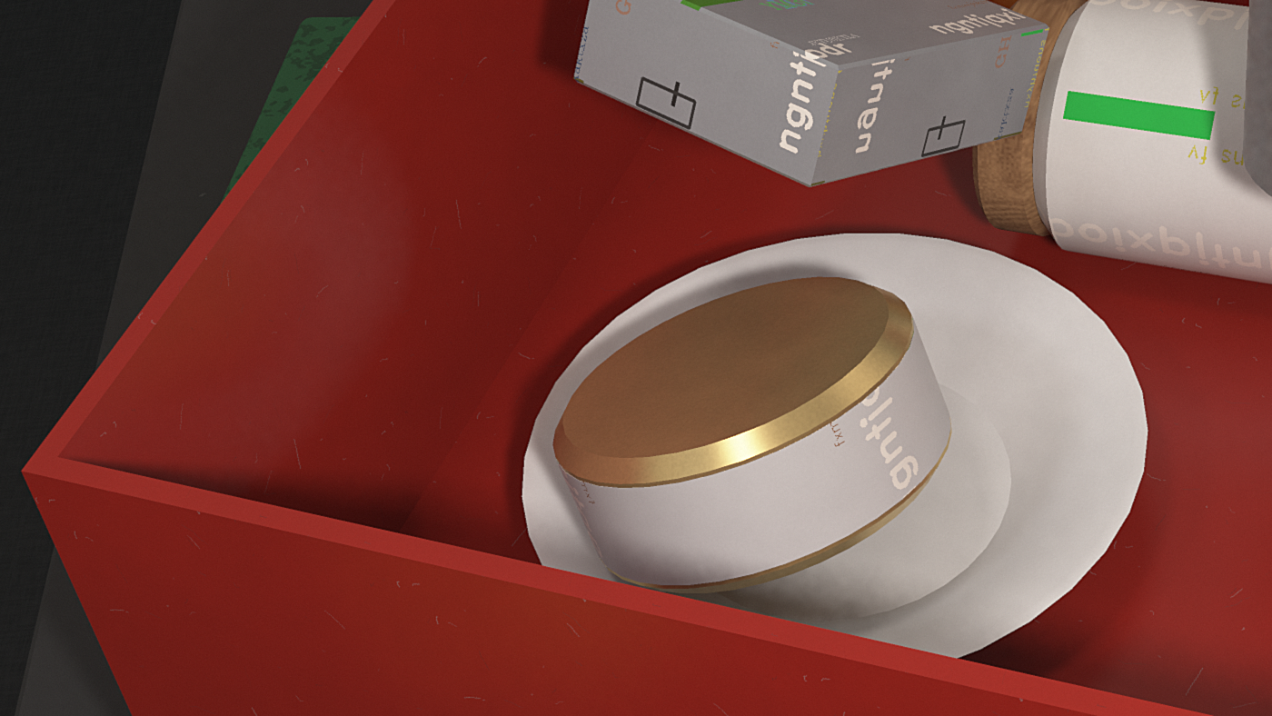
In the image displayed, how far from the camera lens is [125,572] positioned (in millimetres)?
595

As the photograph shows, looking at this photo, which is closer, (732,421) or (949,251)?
(732,421)

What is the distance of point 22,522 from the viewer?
179.6cm

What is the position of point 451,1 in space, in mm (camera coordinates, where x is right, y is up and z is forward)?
(-43, 83, 697)

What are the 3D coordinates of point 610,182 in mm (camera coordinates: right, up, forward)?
(-7, 46, 793)

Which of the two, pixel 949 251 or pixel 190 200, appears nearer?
pixel 949 251

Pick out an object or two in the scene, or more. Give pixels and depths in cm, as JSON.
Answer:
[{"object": "box", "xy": [819, 75], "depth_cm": 63.6}]

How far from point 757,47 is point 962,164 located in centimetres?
14.8

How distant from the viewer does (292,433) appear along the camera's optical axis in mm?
665

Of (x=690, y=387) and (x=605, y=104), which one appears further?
(x=605, y=104)

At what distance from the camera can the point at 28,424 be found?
1857mm

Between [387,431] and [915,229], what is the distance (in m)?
0.151

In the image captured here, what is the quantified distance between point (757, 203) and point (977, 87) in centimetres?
11.1

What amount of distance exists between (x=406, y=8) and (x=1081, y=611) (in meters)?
0.203

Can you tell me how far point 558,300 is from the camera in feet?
2.522

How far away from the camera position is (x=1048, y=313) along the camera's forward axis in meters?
0.710

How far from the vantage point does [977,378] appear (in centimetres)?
71.3

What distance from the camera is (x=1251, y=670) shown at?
2.118ft
